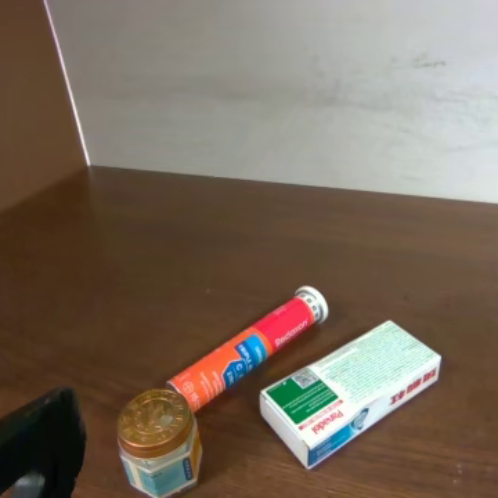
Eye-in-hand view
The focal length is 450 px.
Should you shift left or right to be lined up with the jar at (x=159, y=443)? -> My answer: left.
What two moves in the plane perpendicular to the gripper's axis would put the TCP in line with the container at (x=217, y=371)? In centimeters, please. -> You'd move 5.9 cm left and 13.7 cm down.
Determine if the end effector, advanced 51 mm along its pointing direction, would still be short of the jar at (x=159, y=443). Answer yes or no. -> Yes.
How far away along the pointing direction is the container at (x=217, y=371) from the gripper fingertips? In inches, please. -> 6.6 in along the approach axis.
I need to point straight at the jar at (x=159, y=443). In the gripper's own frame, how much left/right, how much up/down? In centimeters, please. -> You'd move 7.3 cm left and 11.7 cm down.
